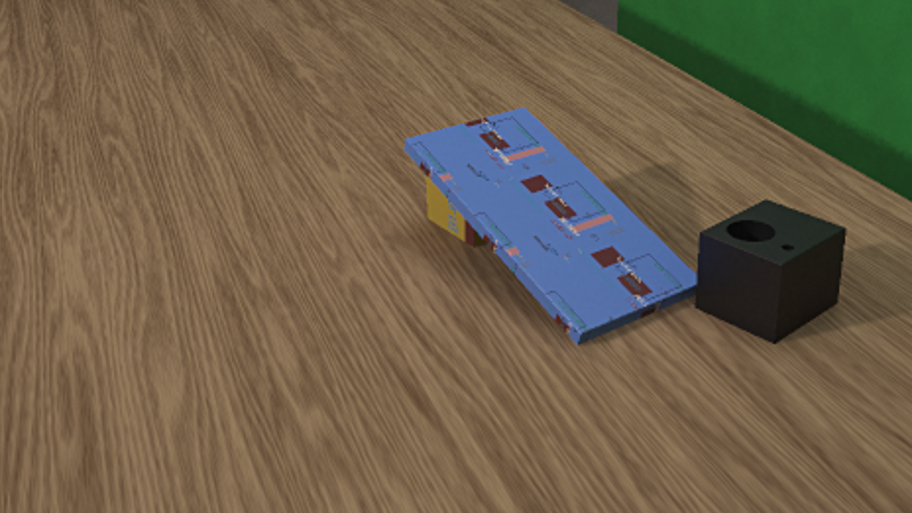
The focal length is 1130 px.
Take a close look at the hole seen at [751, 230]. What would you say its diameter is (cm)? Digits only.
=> 2.7
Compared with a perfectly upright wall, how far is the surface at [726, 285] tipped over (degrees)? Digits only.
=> 0
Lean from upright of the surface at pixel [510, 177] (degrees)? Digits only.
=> 71
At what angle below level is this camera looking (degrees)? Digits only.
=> 28
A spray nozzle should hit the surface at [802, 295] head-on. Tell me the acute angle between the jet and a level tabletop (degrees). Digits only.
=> 0
